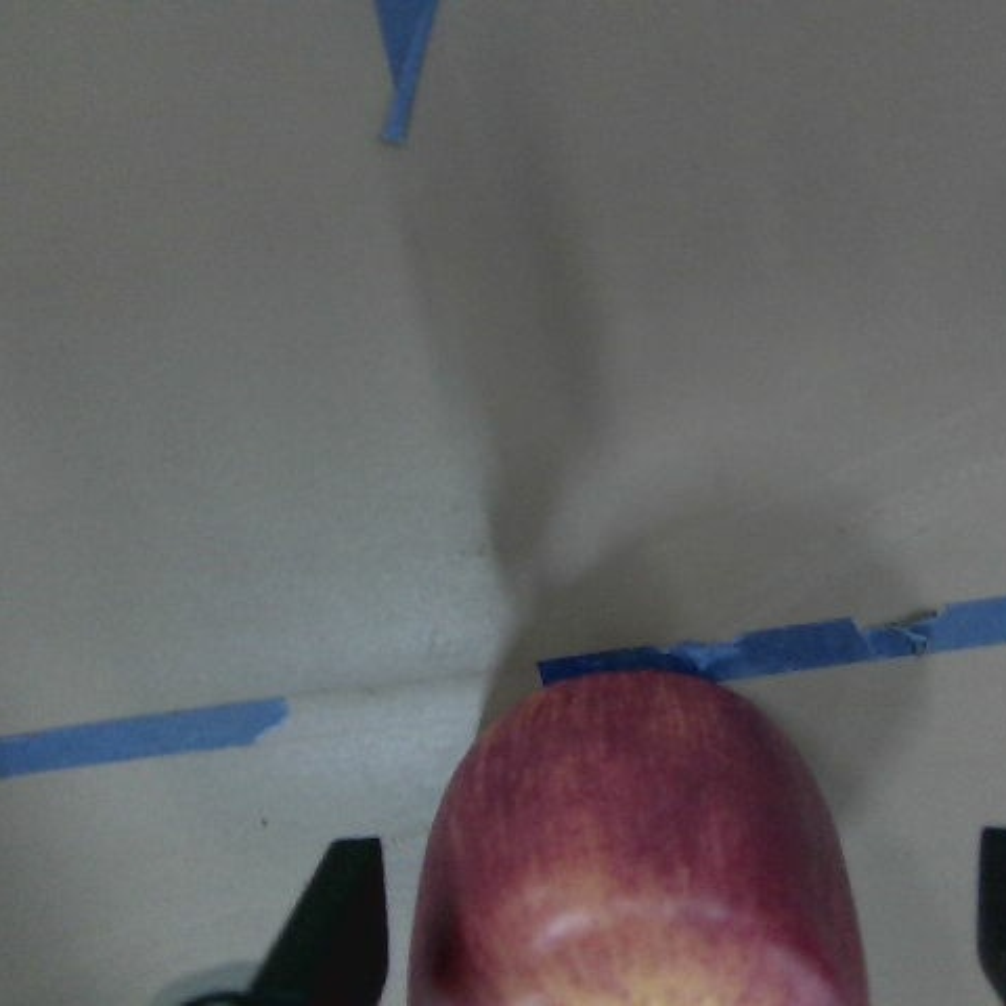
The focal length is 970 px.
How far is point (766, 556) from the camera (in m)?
0.173
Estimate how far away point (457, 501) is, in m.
0.173
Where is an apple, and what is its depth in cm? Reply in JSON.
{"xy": [633, 847], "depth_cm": 13.9}
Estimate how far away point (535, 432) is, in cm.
16.7
